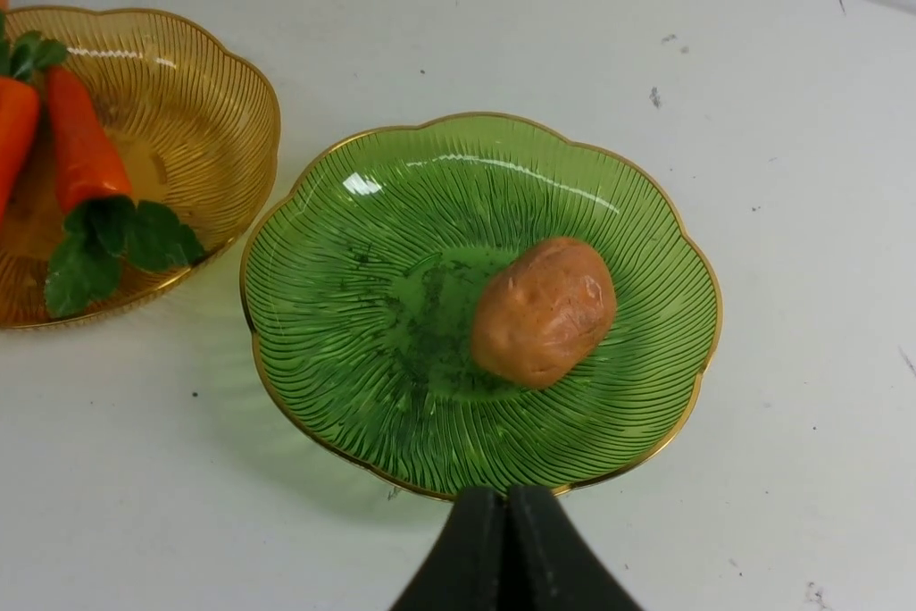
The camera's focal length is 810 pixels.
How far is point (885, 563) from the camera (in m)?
0.406
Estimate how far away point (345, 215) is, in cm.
47.5
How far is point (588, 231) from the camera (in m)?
0.489
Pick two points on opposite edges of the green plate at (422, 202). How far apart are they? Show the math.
Physical size ≈ 24.7 cm
Edge pixels: (248, 318), (718, 291)
Apparent size = √((718 − 248)² + (318 − 291)²) = 471 px
